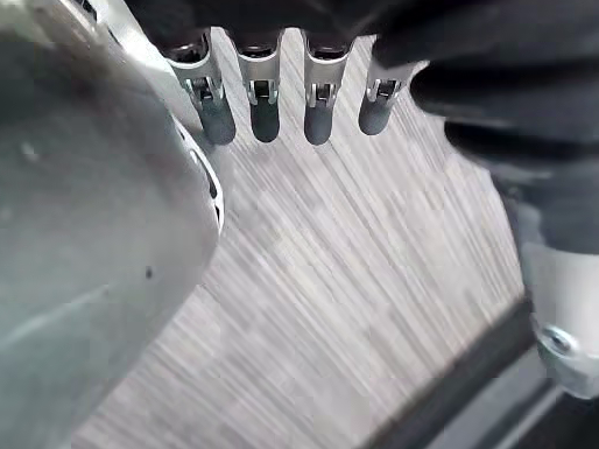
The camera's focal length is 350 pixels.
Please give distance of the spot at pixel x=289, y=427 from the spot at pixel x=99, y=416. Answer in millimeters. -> ~346 mm
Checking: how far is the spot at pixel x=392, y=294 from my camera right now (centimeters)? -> ~73.0 cm
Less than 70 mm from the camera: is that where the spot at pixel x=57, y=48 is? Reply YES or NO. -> NO
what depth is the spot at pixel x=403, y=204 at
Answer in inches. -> ~27.4 in
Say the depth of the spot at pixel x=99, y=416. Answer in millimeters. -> ~597 mm
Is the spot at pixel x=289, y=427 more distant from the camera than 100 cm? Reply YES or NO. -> NO
